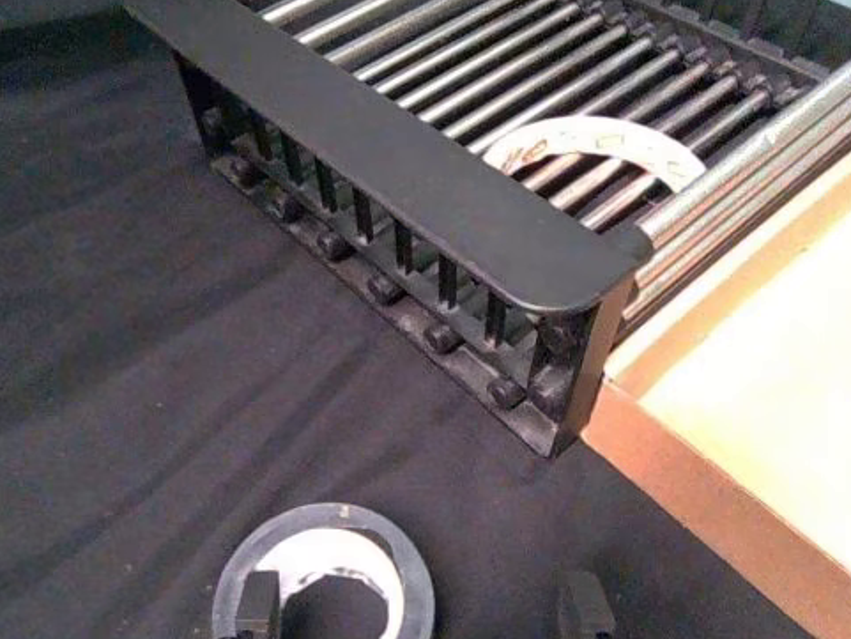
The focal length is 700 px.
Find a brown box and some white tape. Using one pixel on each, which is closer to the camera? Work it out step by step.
Brown box: at (779, 408), depth ≈ 23.4 cm
White tape: at (637, 144), depth ≈ 28.7 cm
Depths: 23.4 < 28.7
Closer to the camera: brown box
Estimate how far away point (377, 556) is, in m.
0.197
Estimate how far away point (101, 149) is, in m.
0.341
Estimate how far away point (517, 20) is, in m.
0.364
